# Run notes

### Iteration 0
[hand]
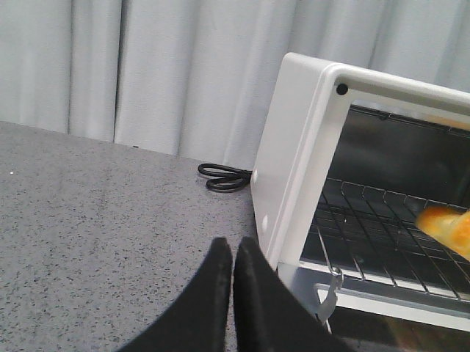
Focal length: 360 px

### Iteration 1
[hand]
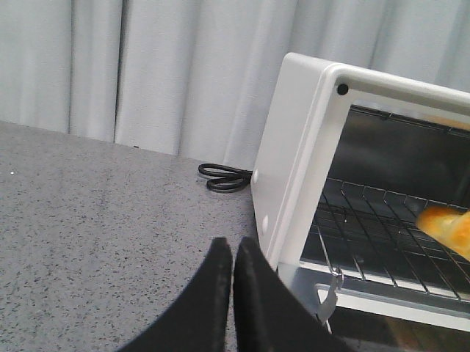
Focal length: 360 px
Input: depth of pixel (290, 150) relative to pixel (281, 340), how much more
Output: 23.2 cm.
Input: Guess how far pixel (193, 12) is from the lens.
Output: 56.0 cm.
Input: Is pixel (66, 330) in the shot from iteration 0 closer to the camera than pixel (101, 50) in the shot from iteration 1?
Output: Yes.
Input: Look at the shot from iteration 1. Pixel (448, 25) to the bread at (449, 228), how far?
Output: 39.3 cm.
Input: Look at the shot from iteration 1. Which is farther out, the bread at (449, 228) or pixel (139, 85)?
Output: Pixel (139, 85).
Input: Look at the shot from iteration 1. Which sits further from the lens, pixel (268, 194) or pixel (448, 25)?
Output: Pixel (448, 25).
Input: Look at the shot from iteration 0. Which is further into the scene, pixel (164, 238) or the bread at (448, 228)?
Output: Pixel (164, 238).
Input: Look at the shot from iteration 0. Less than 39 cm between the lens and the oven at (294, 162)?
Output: Yes.
